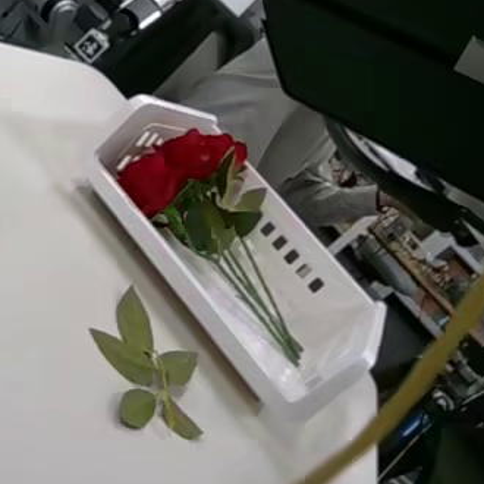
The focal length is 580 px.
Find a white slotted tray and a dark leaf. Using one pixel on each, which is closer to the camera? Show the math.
White slotted tray: at (311, 307), depth ≈ 77.4 cm
Dark leaf: at (135, 408), depth ≈ 43.1 cm
Compare the depths: 43.1 < 77.4
Closer to the camera: dark leaf
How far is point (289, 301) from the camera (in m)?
0.783
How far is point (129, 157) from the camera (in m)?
0.693
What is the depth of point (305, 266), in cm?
78.9
